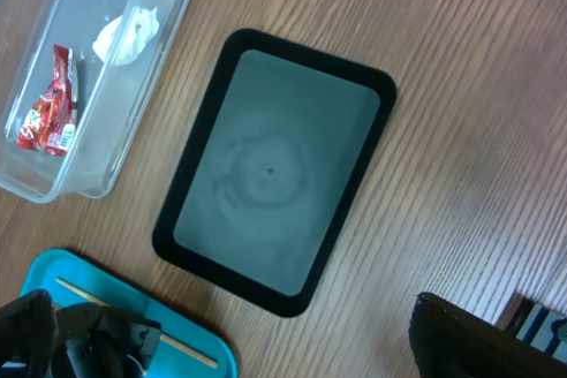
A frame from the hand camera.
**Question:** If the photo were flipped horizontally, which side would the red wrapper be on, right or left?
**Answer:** right

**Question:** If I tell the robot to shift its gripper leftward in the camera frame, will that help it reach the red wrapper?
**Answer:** yes

